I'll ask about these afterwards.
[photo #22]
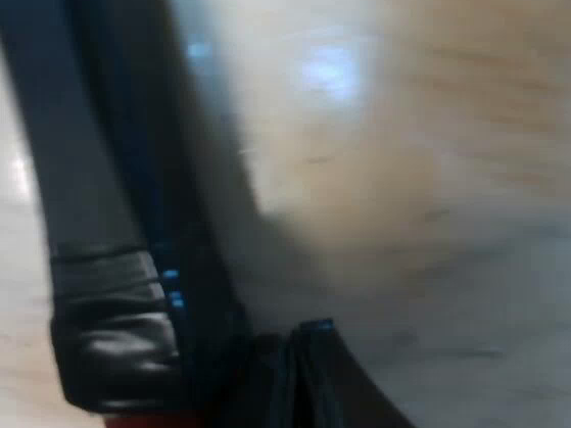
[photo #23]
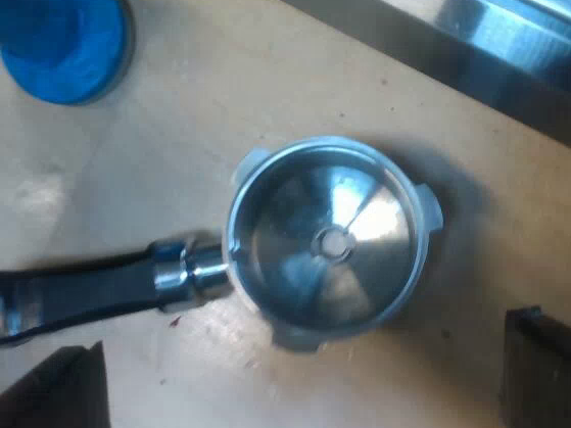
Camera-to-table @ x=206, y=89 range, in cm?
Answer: 23.3 cm.
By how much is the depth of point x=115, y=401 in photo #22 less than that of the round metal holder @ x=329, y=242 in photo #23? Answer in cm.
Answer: 10.7 cm.
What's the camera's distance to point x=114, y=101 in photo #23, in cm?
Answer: 24.0 cm.
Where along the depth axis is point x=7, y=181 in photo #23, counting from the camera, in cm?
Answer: 24.9 cm.
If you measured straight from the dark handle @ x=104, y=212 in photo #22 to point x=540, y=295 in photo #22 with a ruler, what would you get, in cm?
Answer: 7.4 cm.
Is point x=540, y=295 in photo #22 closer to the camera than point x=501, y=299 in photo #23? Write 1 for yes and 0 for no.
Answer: 1
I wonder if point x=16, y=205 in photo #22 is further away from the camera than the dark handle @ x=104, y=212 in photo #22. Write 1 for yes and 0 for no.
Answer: 1
